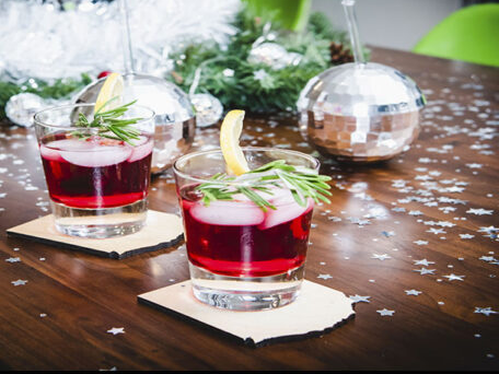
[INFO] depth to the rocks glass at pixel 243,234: 72.0 centimeters.
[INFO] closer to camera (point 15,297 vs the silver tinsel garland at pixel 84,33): Point 15,297.
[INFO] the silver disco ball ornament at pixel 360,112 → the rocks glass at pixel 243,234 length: 29.9 centimeters.
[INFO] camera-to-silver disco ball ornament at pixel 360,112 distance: 98.3 centimeters.
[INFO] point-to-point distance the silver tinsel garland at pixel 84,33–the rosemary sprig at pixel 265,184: 57.6 centimeters.
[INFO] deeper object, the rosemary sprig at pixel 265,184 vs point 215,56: Point 215,56.
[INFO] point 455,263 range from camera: 79.8 centimeters.
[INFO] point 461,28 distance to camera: 168.5 centimeters.
